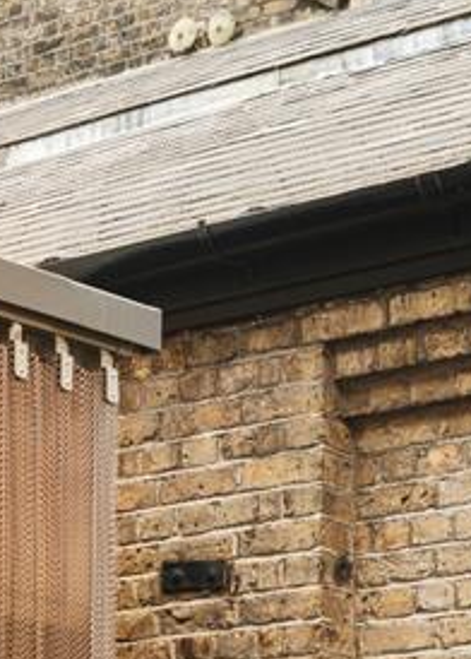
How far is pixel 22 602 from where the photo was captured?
759cm

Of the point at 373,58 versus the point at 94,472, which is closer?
the point at 94,472

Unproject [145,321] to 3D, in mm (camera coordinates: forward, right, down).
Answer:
(7970, -249, -23)

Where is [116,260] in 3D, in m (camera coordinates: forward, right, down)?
(8.47, -0.35, -0.20)

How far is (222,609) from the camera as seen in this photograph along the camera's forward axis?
837 centimetres

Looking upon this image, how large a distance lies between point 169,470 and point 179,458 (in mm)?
49

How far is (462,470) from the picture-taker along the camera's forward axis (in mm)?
8165

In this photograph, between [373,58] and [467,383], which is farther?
[373,58]

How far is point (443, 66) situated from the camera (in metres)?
9.53

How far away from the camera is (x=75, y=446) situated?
786 centimetres

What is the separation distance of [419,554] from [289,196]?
1.09m

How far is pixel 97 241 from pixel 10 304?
1201 mm

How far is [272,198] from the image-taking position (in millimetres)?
8317

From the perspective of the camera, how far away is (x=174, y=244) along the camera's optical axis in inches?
329

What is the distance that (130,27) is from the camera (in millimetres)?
13996

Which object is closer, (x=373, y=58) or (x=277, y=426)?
(x=277, y=426)

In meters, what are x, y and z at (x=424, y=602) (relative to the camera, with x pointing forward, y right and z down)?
(8.15, 0.53, 0.77)

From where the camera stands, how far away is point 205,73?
1224 cm

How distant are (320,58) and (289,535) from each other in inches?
123

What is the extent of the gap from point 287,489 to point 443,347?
2.04 feet

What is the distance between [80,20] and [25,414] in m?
6.81
